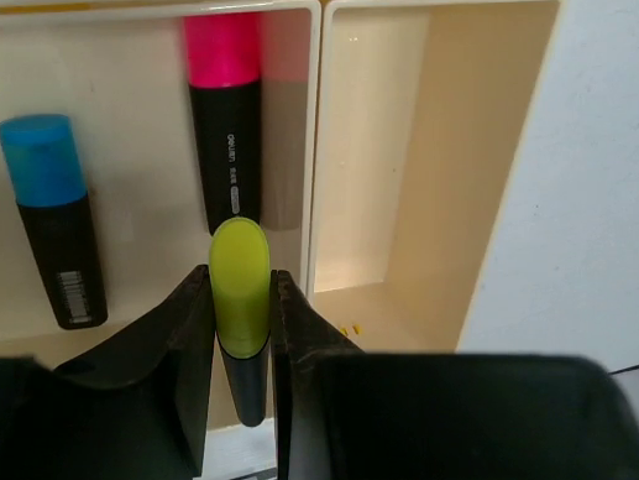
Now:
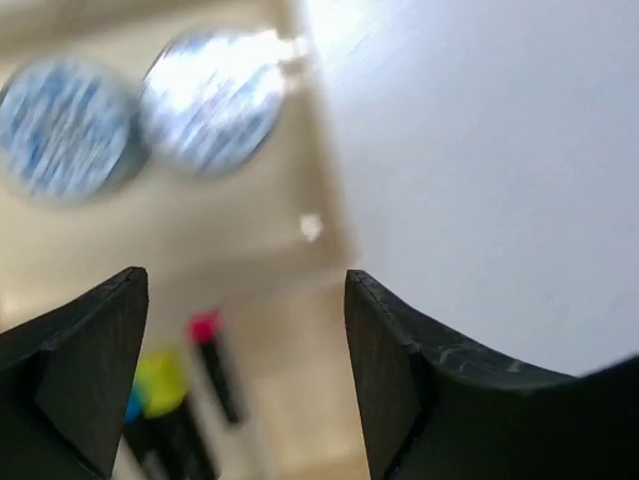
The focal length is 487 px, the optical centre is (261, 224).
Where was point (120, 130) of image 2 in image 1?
out of view
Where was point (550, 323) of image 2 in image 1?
[625, 157]
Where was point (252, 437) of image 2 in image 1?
hidden
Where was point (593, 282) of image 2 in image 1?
out of view
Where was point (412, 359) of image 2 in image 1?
on the gripper
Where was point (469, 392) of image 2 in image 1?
on the gripper
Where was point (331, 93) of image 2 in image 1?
out of view
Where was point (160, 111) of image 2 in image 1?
out of view
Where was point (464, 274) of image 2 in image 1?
[574, 71]
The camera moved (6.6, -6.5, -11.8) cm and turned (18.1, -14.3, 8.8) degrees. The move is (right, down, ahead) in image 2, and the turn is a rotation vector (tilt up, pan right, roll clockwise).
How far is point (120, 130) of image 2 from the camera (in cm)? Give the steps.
Same point in image 1: out of view, so can't triangulate
Depth by eye ≈ 22.6 cm
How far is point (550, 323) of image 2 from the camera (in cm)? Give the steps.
Same point in image 1: (625, 157)
Lens distortion: small
With the camera's turn undone = (625, 157) rotated by (-18.1, 14.3, -8.8) degrees = (848, 235)
Disparity in x = 848 - 550 = 298 px
Pixels from centre = 848 - 261 = 587 px
Depth = (focal length × move right - pixels from centre × move ahead) / disparity = (487 × 6.6 - 587 × (-11.8)) / 298 = (3214.2 - (-6926.6)) / 298 = 10140.8 / 298 = 34.0 cm
